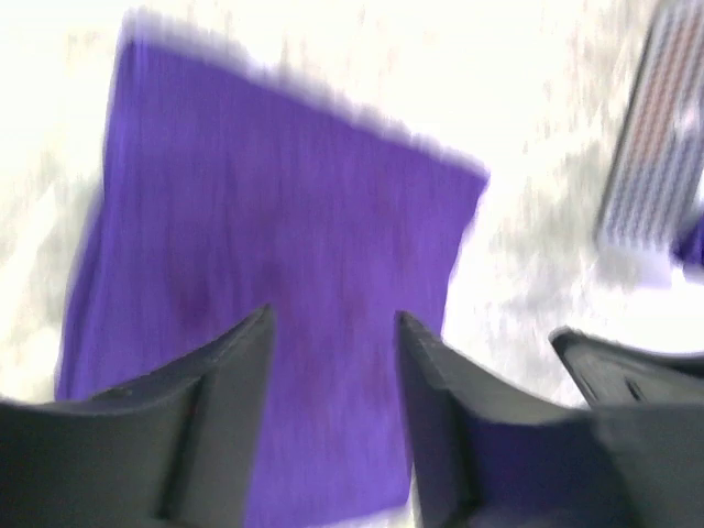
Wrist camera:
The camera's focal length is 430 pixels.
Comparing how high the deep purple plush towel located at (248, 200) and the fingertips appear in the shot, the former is higher.
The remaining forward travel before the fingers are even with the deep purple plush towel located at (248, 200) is 10.8 cm.
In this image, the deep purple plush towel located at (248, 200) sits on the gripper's left.
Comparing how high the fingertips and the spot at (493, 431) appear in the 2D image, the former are higher.
